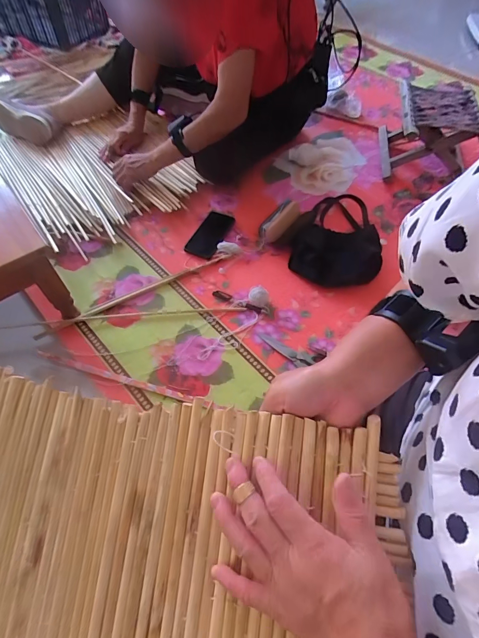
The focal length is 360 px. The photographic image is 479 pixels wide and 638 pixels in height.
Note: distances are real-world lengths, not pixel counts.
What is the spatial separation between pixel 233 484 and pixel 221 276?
0.633m

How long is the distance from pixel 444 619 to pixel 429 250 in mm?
263

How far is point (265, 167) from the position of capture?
1.084m

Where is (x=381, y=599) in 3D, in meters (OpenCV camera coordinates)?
(0.091, 0.181, 0.230)

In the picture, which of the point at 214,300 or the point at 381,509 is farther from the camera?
the point at 214,300

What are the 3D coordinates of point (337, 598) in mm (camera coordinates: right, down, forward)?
(64, 182, 233)

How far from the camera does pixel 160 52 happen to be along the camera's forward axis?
1.288m

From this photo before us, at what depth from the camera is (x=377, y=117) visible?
1.280 m

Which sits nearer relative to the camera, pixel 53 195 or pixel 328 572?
pixel 328 572

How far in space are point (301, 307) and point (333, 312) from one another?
7.5cm

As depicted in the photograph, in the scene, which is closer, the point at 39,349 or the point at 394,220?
the point at 39,349

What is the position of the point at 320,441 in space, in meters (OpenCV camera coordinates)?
(0.070, 0.106, 0.308)

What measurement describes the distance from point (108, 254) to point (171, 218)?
192 millimetres

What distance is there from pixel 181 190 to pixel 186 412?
0.816 meters

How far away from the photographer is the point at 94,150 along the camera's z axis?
1.100 meters

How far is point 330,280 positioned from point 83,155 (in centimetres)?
83.1

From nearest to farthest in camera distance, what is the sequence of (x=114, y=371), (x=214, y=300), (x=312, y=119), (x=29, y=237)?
1. (x=29, y=237)
2. (x=114, y=371)
3. (x=214, y=300)
4. (x=312, y=119)

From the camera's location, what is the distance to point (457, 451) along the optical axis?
0.240m

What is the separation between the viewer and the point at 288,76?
0.963 m

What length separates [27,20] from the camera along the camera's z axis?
144.0 cm

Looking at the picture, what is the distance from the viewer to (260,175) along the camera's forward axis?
1.068 m

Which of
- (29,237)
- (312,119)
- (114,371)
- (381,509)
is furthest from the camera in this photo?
(312,119)

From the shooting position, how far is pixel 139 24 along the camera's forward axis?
112.3 cm
